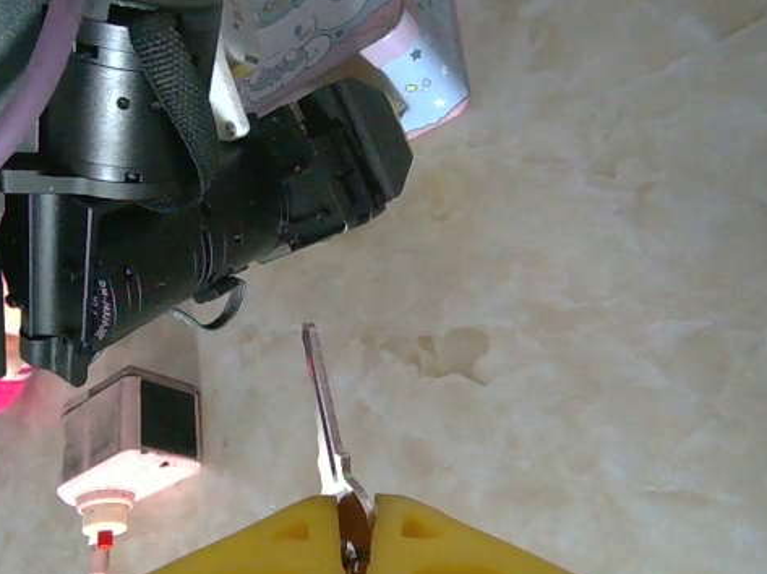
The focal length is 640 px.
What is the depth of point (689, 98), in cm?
27.8
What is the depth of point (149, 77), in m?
0.17
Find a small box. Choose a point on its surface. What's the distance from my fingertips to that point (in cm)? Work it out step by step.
Where the fingertips would meet: at (345, 533), depth ~ 9.3 cm
Small box: at (133, 440), depth ~ 35.2 cm
Ahead = object depth - fingertip depth = 35.2 - 9.3 = 25.9 cm
Right of the fingertips ~ -11.5 cm
Down from the fingertips ~ 4.7 cm
Distance = sqrt(ahead**2 + right**2 + down**2) = sqrt(25.9**2 + (-11.5)**2 + 4.7**2) = 28.7 cm
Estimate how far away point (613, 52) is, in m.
0.31
